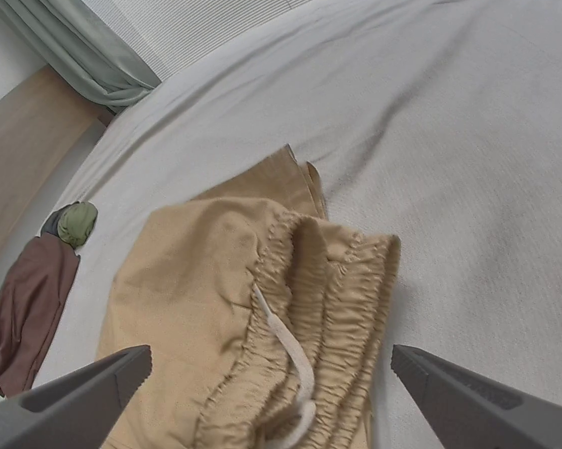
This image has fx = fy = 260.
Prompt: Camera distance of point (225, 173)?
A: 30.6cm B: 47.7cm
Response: A: 30.6cm

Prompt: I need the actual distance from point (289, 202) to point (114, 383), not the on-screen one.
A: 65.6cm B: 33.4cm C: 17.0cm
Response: C: 17.0cm

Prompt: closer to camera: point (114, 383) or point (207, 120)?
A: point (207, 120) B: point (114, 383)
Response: B: point (114, 383)

